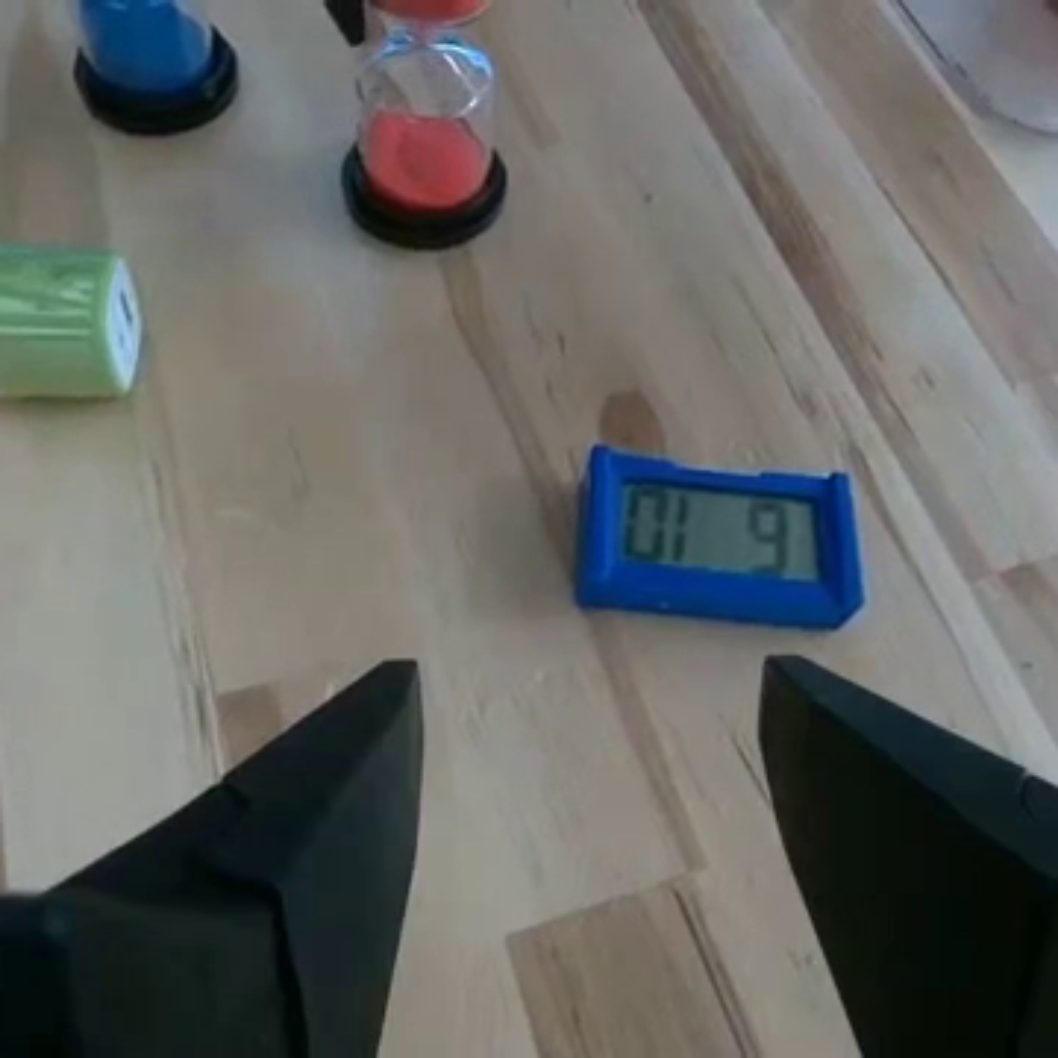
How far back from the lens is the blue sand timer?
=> 0.262 metres, roughly.
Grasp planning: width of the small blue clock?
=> 0.035 metres wide.
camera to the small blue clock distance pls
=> I'd say 0.216 metres.
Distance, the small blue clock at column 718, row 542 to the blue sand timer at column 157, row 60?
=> Looks like 0.203 metres.
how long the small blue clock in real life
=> Probably 0.064 metres.
